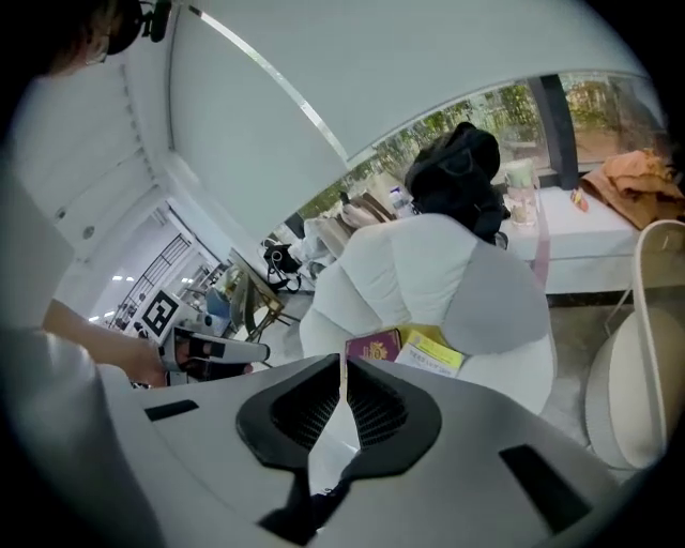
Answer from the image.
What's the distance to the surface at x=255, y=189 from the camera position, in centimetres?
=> 110.1 centimetres from the camera.
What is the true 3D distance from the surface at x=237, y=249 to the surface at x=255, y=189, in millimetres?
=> My estimate is 1189 millimetres.
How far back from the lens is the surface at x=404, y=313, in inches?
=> The camera is 22.9 inches from the surface at x=404, y=313.
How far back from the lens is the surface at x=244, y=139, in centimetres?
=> The surface at x=244, y=139 sits about 74.4 centimetres away.
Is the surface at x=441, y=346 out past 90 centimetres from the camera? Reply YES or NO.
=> NO
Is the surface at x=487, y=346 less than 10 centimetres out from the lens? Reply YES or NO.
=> NO
